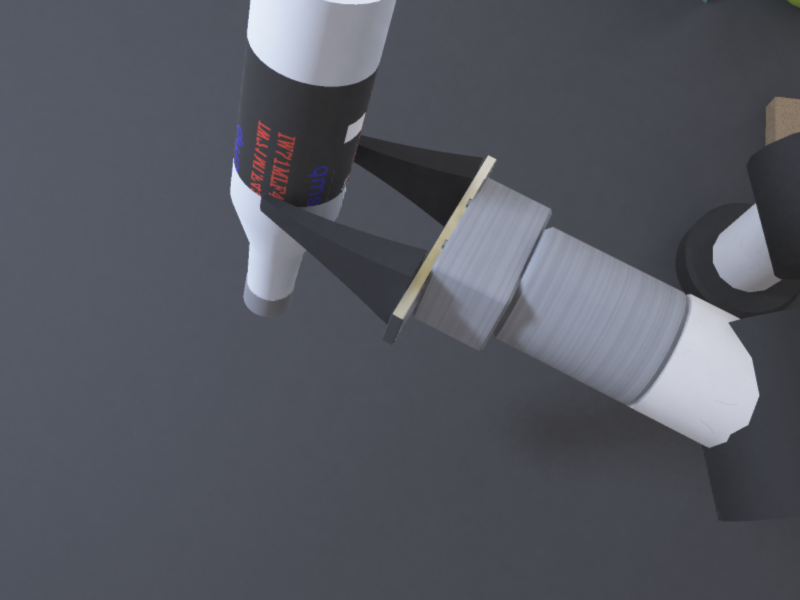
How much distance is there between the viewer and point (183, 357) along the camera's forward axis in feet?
2.385

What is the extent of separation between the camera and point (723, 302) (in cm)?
70.4

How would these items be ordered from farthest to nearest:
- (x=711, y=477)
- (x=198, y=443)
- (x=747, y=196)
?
(x=747, y=196), (x=198, y=443), (x=711, y=477)

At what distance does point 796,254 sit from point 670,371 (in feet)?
0.849

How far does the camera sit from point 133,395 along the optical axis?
0.718 meters

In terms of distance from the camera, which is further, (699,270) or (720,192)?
(720,192)

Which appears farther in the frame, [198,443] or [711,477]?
[198,443]

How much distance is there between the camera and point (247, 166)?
386 mm

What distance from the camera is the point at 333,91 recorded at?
342mm

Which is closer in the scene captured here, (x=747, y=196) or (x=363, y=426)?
(x=363, y=426)

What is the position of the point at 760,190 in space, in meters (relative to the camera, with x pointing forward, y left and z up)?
(0.594, -0.270, 0.082)

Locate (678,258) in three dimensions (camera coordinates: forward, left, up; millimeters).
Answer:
(738, -259, 39)

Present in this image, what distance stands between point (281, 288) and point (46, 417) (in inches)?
14.26

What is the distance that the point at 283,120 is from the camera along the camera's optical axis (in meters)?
0.354

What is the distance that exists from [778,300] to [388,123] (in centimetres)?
39.8

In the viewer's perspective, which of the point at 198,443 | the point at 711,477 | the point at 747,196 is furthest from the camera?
the point at 747,196

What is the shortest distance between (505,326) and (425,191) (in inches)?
3.65

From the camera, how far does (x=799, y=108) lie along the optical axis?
0.766 m

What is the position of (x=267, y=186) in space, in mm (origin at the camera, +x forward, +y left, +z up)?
(387, 65, 55)

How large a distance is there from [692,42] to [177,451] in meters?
0.646

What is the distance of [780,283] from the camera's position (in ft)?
2.323

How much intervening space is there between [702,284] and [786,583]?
0.264 metres

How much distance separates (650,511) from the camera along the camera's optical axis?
69.1 centimetres
